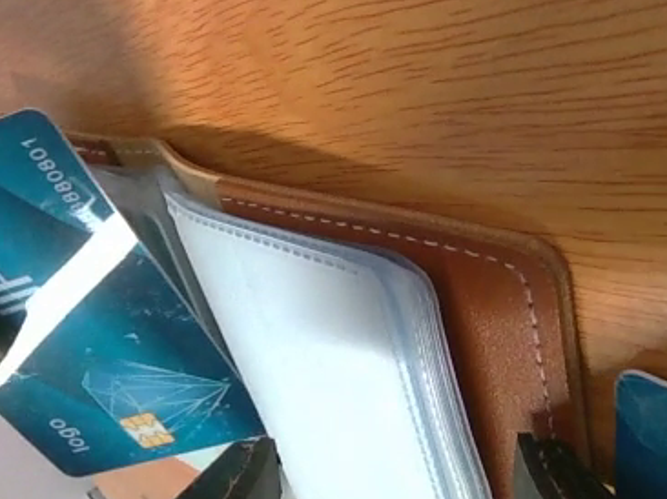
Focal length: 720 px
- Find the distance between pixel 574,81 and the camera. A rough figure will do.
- approximately 6 cm
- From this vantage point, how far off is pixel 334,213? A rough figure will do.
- approximately 10 cm
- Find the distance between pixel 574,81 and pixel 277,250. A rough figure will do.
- approximately 5 cm
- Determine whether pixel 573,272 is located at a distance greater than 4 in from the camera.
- no
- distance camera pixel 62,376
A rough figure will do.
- approximately 15 cm
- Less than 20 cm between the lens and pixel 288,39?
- yes
